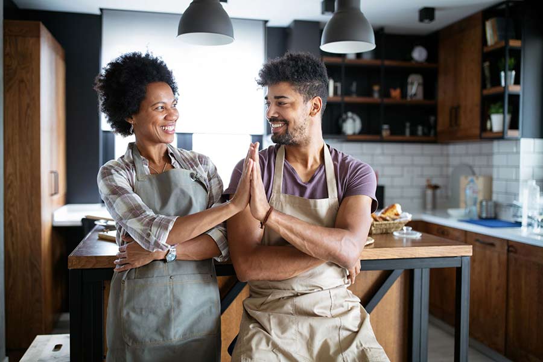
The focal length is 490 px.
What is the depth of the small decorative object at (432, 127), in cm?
535.4
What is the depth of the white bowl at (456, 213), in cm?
464.8
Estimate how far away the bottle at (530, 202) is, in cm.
380.7
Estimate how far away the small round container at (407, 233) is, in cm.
260.4
